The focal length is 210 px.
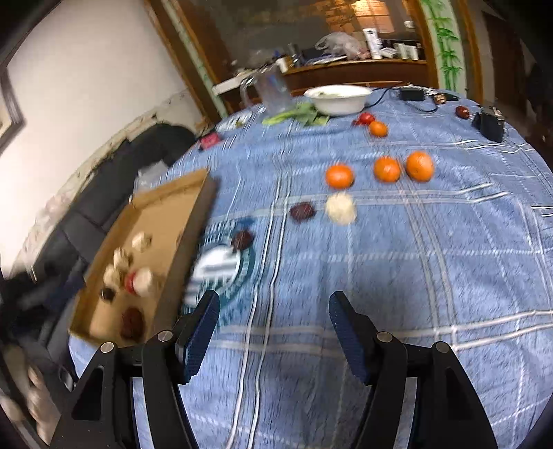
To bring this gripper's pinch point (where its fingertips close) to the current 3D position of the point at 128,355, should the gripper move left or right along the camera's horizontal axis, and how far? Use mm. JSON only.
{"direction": "left", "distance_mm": 58}

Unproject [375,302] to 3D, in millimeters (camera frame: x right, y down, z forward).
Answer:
(79, 49, 146)

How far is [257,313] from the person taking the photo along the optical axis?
0.572 ft

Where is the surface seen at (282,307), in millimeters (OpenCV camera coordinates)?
(8, 58, 170)

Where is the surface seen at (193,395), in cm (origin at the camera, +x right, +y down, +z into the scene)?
(-6.8, 13.4, 13.5)

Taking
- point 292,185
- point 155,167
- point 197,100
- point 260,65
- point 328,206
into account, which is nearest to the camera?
point 328,206

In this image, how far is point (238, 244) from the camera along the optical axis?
226 millimetres

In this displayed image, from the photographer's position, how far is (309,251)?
0.653 feet

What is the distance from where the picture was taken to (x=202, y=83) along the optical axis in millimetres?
1202

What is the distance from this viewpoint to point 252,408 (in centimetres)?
11.9

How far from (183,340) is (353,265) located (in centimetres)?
14.8

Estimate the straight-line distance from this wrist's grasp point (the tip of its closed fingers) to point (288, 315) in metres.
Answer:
0.044

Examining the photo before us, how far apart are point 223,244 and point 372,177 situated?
0.664ft

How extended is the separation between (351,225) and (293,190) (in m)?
0.101

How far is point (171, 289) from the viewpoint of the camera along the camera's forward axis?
0.197m

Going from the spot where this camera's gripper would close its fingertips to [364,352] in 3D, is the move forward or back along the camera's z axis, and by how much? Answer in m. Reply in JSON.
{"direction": "back", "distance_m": 0.062}

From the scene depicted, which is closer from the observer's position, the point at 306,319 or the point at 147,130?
the point at 306,319

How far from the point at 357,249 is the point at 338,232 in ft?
0.092

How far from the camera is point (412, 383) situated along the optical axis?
93 mm

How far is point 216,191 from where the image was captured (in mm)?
342

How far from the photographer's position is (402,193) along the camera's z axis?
0.205 metres

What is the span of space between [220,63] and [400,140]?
134.9 cm

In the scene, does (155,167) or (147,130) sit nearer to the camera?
(155,167)

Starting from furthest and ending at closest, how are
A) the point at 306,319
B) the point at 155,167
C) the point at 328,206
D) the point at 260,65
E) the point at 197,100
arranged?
the point at 197,100 > the point at 260,65 > the point at 155,167 > the point at 328,206 > the point at 306,319

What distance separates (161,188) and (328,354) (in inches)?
15.17

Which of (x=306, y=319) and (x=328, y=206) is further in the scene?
(x=328, y=206)

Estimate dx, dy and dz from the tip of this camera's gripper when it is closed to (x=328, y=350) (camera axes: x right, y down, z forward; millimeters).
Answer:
(39, 44, 4)
